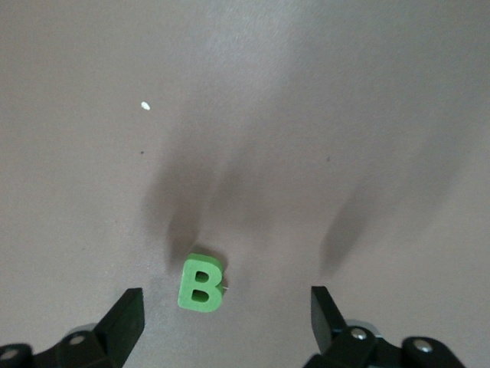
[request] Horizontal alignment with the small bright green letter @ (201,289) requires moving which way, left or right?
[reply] left
